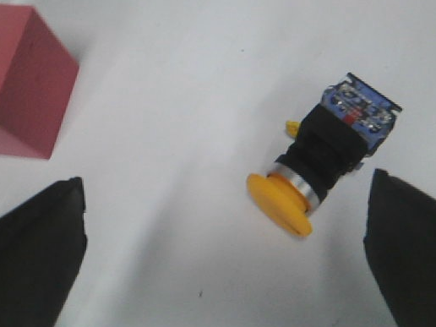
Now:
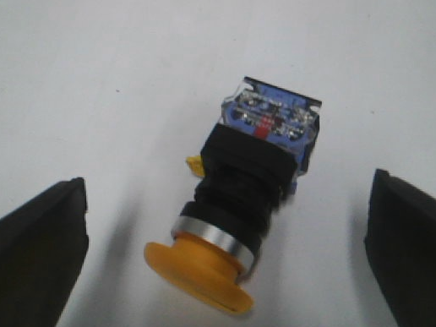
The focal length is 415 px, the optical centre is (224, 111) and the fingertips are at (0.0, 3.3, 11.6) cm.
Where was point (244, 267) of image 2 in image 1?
[311, 208]
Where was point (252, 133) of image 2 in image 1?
[342, 118]
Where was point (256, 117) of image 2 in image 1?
[348, 107]
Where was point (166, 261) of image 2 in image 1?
[261, 189]
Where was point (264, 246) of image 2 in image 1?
[328, 198]
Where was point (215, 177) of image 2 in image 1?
[306, 143]
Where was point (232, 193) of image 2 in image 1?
[316, 157]
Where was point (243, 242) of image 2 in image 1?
[315, 191]
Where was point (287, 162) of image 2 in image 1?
[361, 147]
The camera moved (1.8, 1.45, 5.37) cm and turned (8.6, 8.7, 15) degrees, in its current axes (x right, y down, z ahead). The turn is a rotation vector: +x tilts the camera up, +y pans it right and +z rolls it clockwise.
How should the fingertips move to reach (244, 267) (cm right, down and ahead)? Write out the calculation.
Same point in image 1: (311, 208)
Lens distortion: small
With the camera's turn undone = (311, 208) rotated by (-8.6, -8.7, -15) degrees = (280, 254)
Parallax in x = 280 - 244 = 36 px
Pixels from centre = 280 - 224 = 56 px
Depth = (focal length · move right - pixels from centre · move ahead) / parallax = (415 · 1.8 - 56 · 5.37) / 36 = (747 - 300.72) / 36 = 446.28 / 36 = 12.4 cm
Right of the camera = (x - centre x) · depth / focal length = (244 - 224) · 12.4 / 415 = 0.6 cm
Down from the camera = (y - centre y) · depth / focal length = (267 - 111) · 12.4 / 415 = 4.7 cm
From the fingertips = (right, down, depth) - fingertips = (0.6, 4.7, 12.4) - (0.0, 3.3, 11.6) = (0.6, 1.4, 0.8) cm
Is that point where the fingertips would close? maybe
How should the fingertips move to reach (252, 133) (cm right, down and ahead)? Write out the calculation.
Same point in image 1: (342, 118)
Lens distortion: small
With the camera's turn undone = (342, 118) rotated by (-8.6, -8.7, -15) degrees = (283, 157)
Parallax in x = 283 - 252 = 31 px
Pixels from centre = 283 - 224 = 59 px
Depth = (focal length · move right - pixels from centre · move ahead) / parallax = (415 · 1.8 - 59 · 5.37) / 31 = (747 - 316.83) / 31 = 430.17 / 31 = 13.9 cm
Right of the camera = (x - centre x) · depth / focal length = (252 - 224) · 13.9 / 415 = 0.9 cm
Down from the camera = (y - centre y) · depth / focal length = (133 - 111) · 13.9 / 415 = 0.7 cm
From the fingertips = (right, down, depth) - fingertips = (0.9, 0.7, 13.9) - (0.0, 3.3, 11.6) = (0.9, -2.6, 2.3) cm
Is that point where the fingertips would close? no
